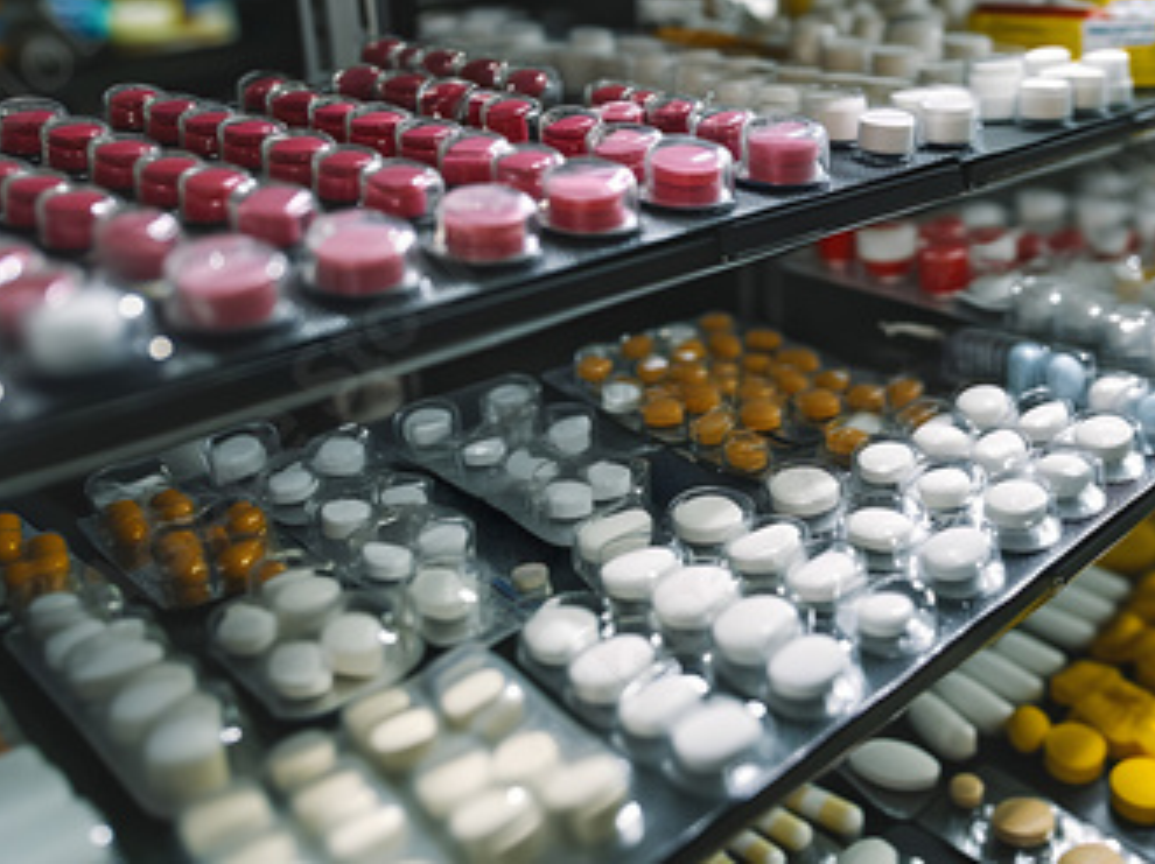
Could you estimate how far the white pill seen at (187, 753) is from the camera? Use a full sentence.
From the look of it, the white pill seen at (187, 753) is 7.6 inches from the camera.
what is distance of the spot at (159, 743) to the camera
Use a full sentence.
From the viewpoint of this photo, the spot at (159, 743) is 7.7 inches away.
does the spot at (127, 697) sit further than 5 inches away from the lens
yes
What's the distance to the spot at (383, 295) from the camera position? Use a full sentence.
The distance between the camera and the spot at (383, 295) comes out to 7.1 inches.
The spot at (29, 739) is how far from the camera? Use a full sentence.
The spot at (29, 739) appears at a camera distance of 8.1 inches.
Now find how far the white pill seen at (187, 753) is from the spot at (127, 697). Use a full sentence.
From the spot at (127, 697) to the white pill seen at (187, 753) it is 0.5 inches.
